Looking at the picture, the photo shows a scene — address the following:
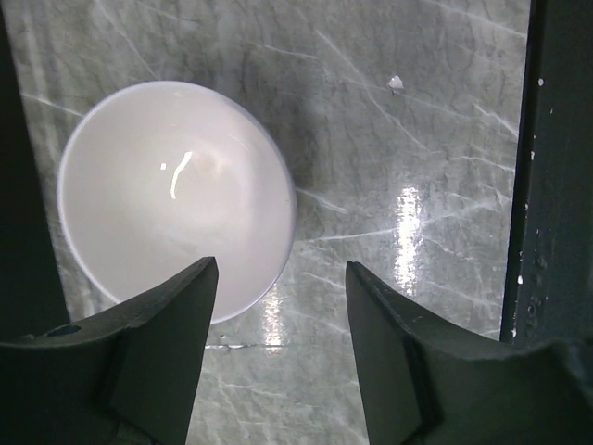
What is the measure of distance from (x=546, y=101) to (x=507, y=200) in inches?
2.37

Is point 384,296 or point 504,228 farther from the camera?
point 504,228

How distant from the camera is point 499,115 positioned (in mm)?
212

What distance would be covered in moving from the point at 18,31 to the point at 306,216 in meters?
0.209

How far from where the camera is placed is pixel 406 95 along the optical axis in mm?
213

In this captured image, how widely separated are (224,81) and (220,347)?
18.2cm

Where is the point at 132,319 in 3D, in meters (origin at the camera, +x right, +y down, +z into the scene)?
(-0.038, 0.022, 0.084)

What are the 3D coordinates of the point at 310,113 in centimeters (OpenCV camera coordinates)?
(0.9, -6.7, 22.0)

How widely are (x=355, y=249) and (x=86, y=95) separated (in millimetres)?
198

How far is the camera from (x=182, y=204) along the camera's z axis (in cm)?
23.9

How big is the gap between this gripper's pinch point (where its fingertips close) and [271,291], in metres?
0.105

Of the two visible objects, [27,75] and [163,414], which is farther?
[27,75]

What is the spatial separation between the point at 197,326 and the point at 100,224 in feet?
0.356

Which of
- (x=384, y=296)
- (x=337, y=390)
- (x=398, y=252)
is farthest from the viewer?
(x=337, y=390)

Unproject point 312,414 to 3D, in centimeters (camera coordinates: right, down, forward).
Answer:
(1.3, 14.4, 27.3)

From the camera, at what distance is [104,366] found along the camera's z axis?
64 mm

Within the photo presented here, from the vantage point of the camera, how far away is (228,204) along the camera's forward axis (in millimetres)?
237

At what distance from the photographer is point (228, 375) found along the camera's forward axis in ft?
0.884

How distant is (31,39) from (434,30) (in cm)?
24.1

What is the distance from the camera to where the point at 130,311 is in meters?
0.089

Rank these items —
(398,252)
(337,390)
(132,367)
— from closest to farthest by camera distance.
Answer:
(132,367)
(398,252)
(337,390)

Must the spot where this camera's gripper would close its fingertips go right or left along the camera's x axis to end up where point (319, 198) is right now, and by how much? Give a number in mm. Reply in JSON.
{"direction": "right", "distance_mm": 21}

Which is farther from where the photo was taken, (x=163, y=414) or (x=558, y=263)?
(x=558, y=263)

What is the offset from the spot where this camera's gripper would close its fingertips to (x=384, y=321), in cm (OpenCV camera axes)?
(2.7, 0.5, -6.2)

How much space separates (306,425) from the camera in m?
0.276

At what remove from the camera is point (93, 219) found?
7.54 inches

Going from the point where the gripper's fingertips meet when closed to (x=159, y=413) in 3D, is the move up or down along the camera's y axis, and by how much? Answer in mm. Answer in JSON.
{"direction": "down", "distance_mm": 29}
